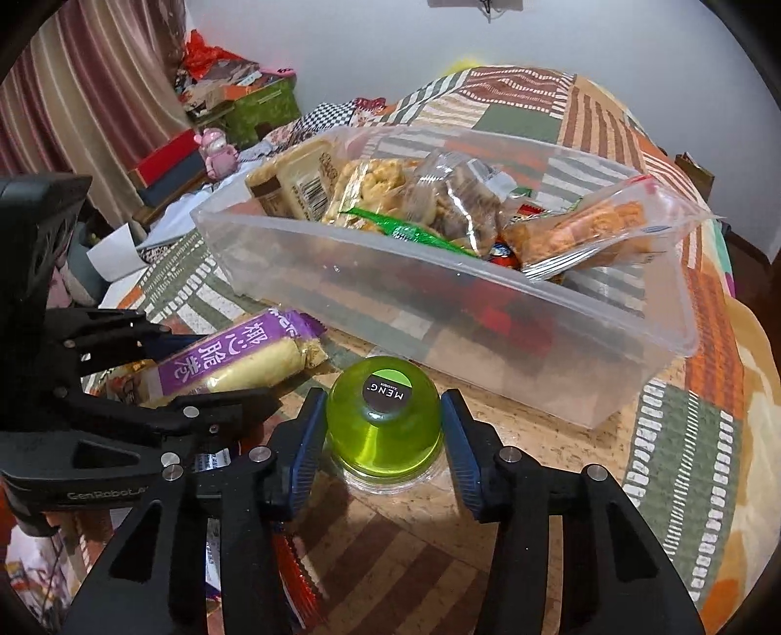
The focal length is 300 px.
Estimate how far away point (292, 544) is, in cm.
10.0
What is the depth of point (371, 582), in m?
0.09
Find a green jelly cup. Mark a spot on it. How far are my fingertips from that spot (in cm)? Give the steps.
Where the fingertips would meet: at (384, 407), depth: about 12.9 cm
Green jelly cup: at (385, 419), depth: about 9.2 cm
Ahead = object depth - fingertip depth = 9.2 - 12.9 = -3.7 cm
Right of the fingertips: about 0.0 cm
Down from the fingertips: about -0.7 cm
Distance = sqrt(ahead^2 + right^2 + down^2) = sqrt((-3.7)^2 + 0.0^2 + (-0.7)^2) = 3.8 cm
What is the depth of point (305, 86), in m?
1.31
